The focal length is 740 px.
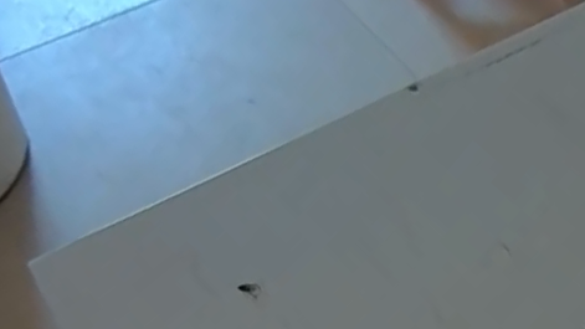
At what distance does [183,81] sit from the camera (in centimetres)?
124.5

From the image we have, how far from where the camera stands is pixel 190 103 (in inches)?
48.41

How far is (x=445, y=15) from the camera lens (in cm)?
146.3

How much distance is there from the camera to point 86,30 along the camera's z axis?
133.7 cm

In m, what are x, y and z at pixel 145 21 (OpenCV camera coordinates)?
(-0.259, -0.248, 1.318)

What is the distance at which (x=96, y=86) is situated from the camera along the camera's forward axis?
1.227 m

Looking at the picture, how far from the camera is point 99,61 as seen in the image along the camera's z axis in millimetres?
1267

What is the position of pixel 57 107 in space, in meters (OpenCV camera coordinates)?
(-0.379, -0.091, 1.184)

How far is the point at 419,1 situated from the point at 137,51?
54.2cm

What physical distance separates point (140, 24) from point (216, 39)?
0.150m

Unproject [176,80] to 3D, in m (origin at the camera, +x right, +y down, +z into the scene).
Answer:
(-0.194, -0.138, 1.238)

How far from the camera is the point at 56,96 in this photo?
3.940 feet

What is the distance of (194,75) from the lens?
1242 millimetres

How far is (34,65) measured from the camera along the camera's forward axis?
1269 mm
